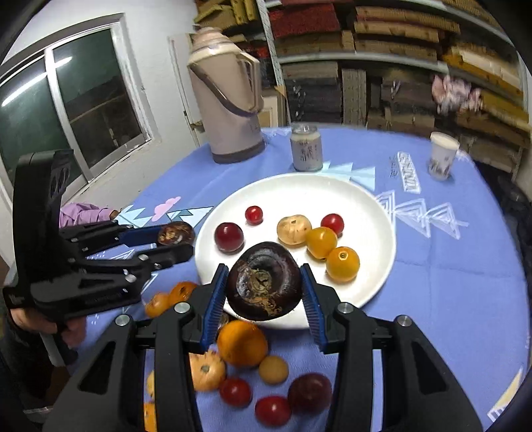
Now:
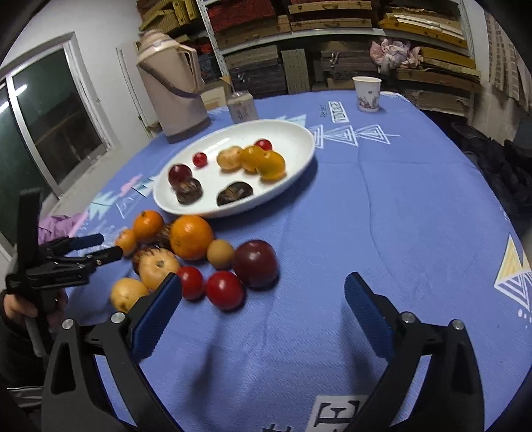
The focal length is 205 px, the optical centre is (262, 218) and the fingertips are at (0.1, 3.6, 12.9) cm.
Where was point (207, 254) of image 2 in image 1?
[259, 368]
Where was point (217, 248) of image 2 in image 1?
[272, 368]
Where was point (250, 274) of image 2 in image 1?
[303, 407]
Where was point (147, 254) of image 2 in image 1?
[190, 356]
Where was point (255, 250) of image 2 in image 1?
[315, 391]
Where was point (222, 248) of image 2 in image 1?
[277, 369]
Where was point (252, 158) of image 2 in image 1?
[322, 246]
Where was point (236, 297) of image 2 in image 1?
[284, 420]
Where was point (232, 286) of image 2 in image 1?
[282, 411]
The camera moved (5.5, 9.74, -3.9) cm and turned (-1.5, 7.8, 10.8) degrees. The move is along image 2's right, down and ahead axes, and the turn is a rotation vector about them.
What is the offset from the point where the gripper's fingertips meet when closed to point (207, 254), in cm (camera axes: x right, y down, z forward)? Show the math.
Same point in image 1: (259, 368)
Lens distortion: too large to triangulate
Depth by eye ≈ 20.0 cm
Right of the camera ≈ -5.6 cm
Down from the camera ≈ 3.6 cm
Offset = (right, down, depth) - fingertips = (-5.6, 3.6, 20.0) - (0.1, 3.6, 12.9) = (-5.7, 0.0, 7.1) cm
Between the fingers? no
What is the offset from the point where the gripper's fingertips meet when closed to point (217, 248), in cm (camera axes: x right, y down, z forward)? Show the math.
Same point in image 1: (272, 368)
Lens distortion: too large to triangulate
Depth by eye ≈ 18.7 cm
Right of the camera = (x - centre x) * depth / focal length = (217 - 262) * 18.7 / 205 = -4.1 cm
Down from the camera = (y - centre y) * depth / focal length = (248 - 218) * 18.7 / 205 = 2.7 cm
Offset = (right, down, depth) - fingertips = (-4.1, 2.7, 18.7) - (0.1, 3.6, 12.9) = (-4.2, -0.9, 5.8) cm
Between the fingers? no
